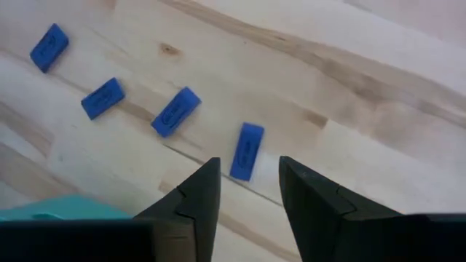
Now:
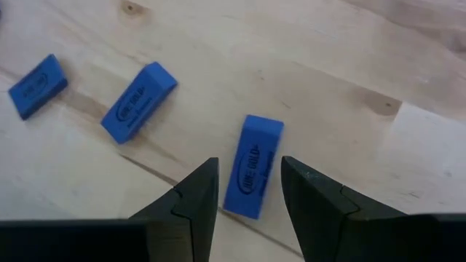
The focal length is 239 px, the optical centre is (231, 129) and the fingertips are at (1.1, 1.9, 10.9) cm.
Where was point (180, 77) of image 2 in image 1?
[202, 97]
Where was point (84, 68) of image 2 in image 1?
[136, 87]
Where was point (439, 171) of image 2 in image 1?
[344, 155]
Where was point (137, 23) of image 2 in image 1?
[173, 60]
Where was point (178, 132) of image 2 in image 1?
[202, 130]
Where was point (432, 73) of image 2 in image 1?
[345, 104]
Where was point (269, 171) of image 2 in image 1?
[256, 155]
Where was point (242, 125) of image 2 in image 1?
[240, 128]
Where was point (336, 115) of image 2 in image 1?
[292, 124]
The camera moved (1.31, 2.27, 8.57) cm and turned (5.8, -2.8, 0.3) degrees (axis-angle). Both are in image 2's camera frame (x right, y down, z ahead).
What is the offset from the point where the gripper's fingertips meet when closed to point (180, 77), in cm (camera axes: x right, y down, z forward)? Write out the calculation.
Same point in image 1: (202, 97)
Lens distortion: small
With the camera's turn undone = (202, 97) rotated by (-5.8, 2.8, -0.3) degrees = (214, 122)
Shift in y = 122 - 77 = 45 px
Pixels from centre = 122 - 129 = -7 px
Depth = (focal length * move down - pixels from centre * move ahead) / shift = (239 * 2.27 - (-7) * 8.57) / 45 = (542.53 - (-59.99)) / 45 = 602.52 / 45 = 13.4 cm
Right of the camera = (x - centre x) * depth / focal length = (180 - 231) * 13.4 / 239 = -2.9 cm
Down from the camera = (y - centre y) * depth / focal length = (77 - 129) * 13.4 / 239 = -2.9 cm
From the fingertips = (right, down, depth) - fingertips = (-2.9, -2.9, 13.4) - (1.1, 1.9, 10.9) = (-4.0, -4.8, 2.5) cm
Between the fingers? no
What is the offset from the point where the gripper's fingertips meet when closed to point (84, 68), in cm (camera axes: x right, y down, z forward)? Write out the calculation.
Same point in image 1: (136, 87)
Lens distortion: small
With the camera's turn undone = (136, 87) rotated by (-5.8, 2.8, -0.3) degrees = (150, 113)
Shift in x = 150 - 84 = 66 px
Pixels from centre = 150 - 231 = -81 px
Depth = (focal length * move right - pixels from centre * move ahead) / shift = (239 * 1.31 - (-81) * 8.57) / 66 = (313.09 - (-694.17)) / 66 = 1007.26 / 66 = 15.3 cm
Right of the camera = (x - centre x) * depth / focal length = (84 - 231) * 15.3 / 239 = -9.4 cm
Down from the camera = (y - centre y) * depth / focal length = (68 - 129) * 15.3 / 239 = -3.9 cm
From the fingertips = (right, down, depth) - fingertips = (-9.4, -3.9, 15.3) - (1.1, 1.9, 10.9) = (-10.5, -5.8, 4.4) cm
Between the fingers? no
